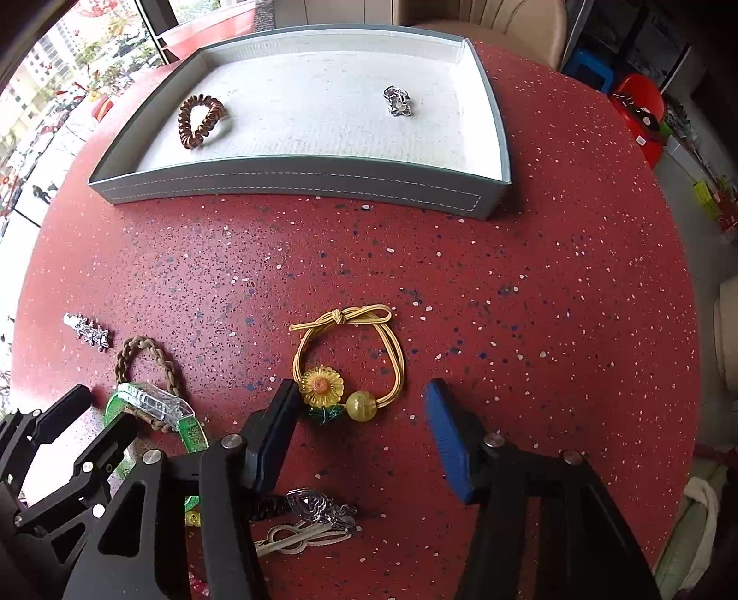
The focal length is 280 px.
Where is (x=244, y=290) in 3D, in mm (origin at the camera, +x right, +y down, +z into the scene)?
(-60, -13, 137)

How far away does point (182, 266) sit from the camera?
0.463ft

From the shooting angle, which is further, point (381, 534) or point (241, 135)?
point (241, 135)

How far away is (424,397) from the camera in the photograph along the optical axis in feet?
0.41

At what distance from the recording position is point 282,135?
0.519ft

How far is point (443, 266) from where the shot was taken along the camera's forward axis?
0.456 ft

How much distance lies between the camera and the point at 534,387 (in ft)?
0.41

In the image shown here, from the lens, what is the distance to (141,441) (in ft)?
0.39

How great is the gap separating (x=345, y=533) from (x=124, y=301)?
0.19 m

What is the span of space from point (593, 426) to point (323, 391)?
15.9 centimetres

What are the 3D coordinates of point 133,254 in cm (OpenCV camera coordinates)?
(-15.7, -4.2, 14.5)

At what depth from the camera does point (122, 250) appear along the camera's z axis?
146 mm

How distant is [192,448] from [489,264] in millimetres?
174

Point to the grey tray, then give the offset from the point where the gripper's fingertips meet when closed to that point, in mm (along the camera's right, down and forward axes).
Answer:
(294, 182), offset (-36, -107, 6)

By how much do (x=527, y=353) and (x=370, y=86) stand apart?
0.725ft

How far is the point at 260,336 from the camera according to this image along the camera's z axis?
0.13m

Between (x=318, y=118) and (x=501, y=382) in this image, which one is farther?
(x=318, y=118)

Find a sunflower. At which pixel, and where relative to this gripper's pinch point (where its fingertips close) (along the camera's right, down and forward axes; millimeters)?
[321,385], offset (-18, -7, -12)

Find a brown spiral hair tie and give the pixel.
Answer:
(201, 120)

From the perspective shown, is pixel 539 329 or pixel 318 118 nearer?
pixel 539 329
